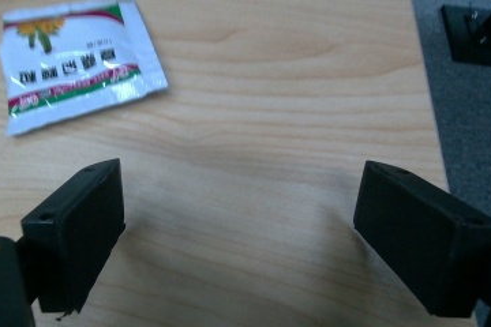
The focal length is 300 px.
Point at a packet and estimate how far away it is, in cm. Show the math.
Position in the image: (81, 61)
Opposite edges: (6, 75), (147, 33)
Apparent size = sqrt((147 - 6)^2 + (75 - 33)^2) = 147 px
Real size: about 6.8 cm
Depth = focal length * real size / apparent size = 300 * 6.8 / 147 = 13.9 cm
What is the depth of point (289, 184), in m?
0.11
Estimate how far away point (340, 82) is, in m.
0.14
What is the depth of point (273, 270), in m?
0.10
